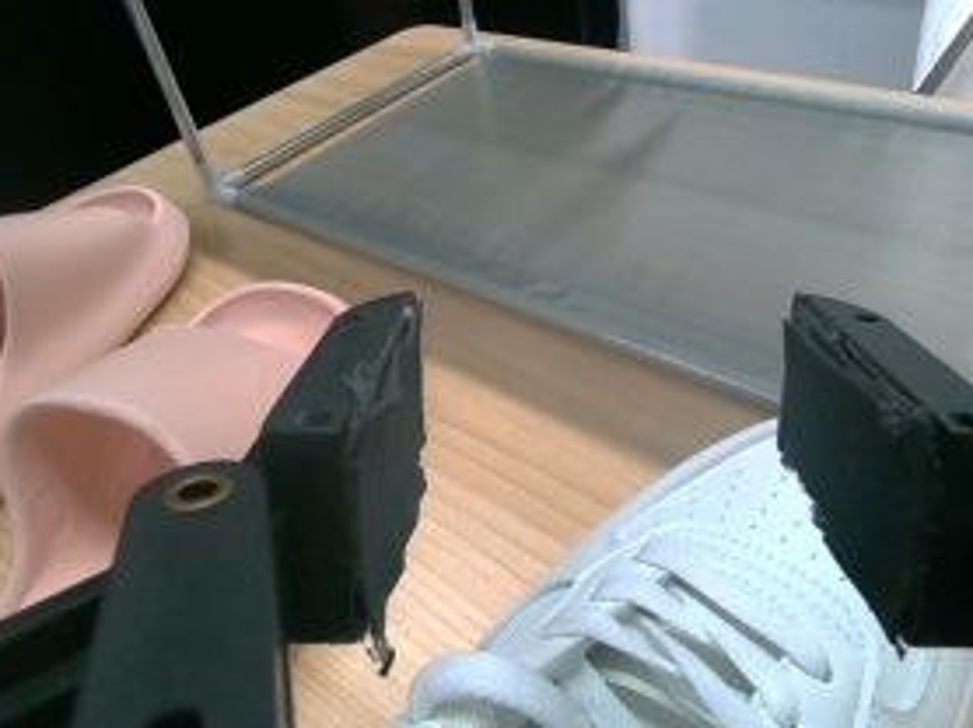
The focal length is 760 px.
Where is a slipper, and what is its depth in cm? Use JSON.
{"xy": [159, 407], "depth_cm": 22.9}
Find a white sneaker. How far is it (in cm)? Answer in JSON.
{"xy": [694, 624], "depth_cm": 15.6}
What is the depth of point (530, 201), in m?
0.436
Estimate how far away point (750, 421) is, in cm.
29.2
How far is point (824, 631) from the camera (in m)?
0.156
